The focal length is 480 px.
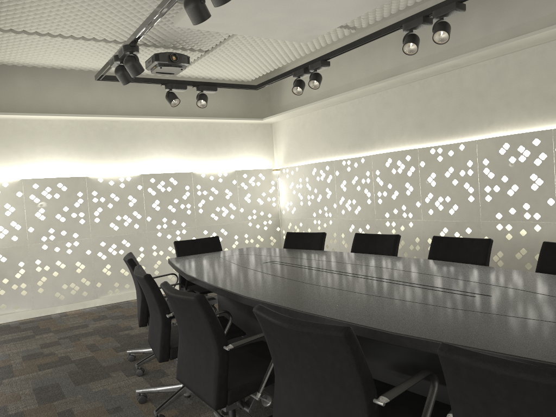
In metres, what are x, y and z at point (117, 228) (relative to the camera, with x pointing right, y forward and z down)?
(-1.80, 5.37, 0.23)

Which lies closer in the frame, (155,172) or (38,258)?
(38,258)

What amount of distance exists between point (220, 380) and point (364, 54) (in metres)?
3.97

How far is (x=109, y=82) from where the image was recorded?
17.5 feet

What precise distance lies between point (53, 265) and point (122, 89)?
2.05 m

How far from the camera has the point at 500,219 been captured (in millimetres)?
3733

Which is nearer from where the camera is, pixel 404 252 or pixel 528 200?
pixel 528 200

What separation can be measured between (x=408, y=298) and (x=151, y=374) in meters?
1.92

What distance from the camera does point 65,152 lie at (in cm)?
510

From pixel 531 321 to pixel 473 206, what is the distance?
8.38ft

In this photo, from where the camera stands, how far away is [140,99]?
218 inches

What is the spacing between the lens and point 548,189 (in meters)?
3.39

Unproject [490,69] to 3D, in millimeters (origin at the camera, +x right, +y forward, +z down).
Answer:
(1657, 3764, -1089)

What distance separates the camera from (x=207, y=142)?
235 inches

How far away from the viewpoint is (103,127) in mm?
5303

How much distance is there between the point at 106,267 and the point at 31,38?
2.47 meters

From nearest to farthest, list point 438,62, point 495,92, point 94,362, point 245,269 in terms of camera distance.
point 245,269, point 94,362, point 495,92, point 438,62

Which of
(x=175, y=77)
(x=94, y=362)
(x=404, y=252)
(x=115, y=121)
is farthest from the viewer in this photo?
(x=175, y=77)

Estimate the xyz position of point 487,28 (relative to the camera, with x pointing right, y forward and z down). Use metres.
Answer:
(1.63, 3.75, -1.40)

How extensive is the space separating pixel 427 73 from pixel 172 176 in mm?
2995

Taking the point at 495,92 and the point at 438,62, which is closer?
the point at 495,92

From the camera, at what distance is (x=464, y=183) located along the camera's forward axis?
3.96m

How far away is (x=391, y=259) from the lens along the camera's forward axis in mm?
2911
